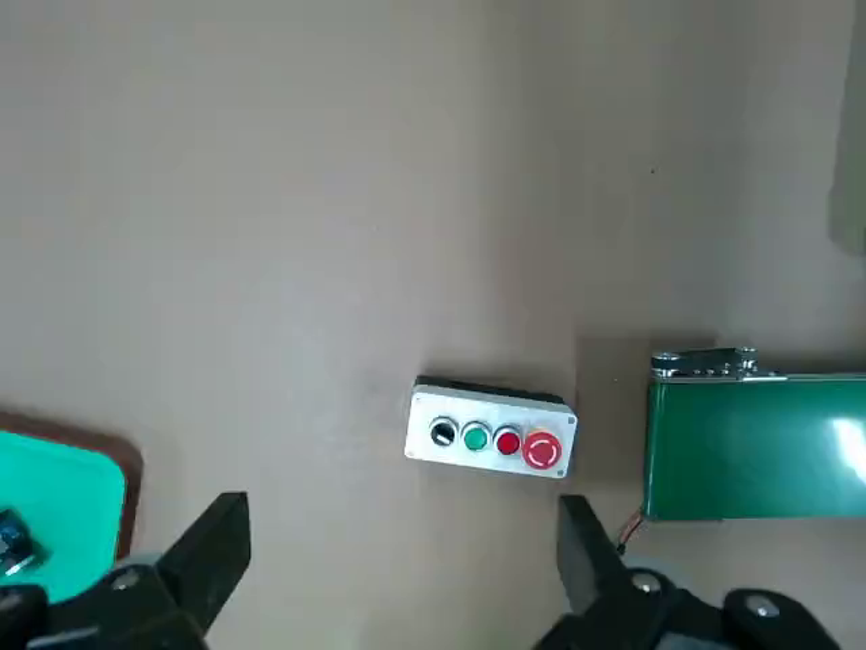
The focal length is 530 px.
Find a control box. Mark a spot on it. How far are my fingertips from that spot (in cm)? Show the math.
Where the fingertips would meet: at (407, 503), depth ≈ 15.6 cm
Control box: at (470, 425), depth ≈ 53.0 cm
Ahead = object depth - fingertip depth = 53.0 - 15.6 = 37.4 cm
Right of the fingertips ≈ 4.3 cm
Down from the fingertips ≈ 4.3 cm
Straight-line distance = √(ahead² + right² + down²) = √(37.4² + 4.3² + 4.3²) = 37.9 cm
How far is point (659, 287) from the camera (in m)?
0.58
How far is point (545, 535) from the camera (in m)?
0.63
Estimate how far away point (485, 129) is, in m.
0.55
